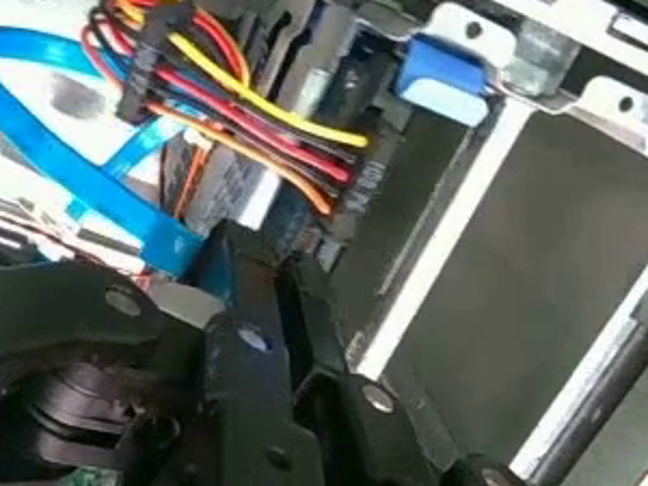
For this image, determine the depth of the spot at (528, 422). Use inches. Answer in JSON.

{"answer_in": 9.1}

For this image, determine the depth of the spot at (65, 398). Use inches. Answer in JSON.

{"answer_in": 4.1}

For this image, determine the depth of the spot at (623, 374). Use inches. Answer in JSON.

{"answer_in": 7.6}

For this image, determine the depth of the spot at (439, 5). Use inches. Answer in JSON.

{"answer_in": 6.6}

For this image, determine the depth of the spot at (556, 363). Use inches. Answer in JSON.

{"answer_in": 9.0}

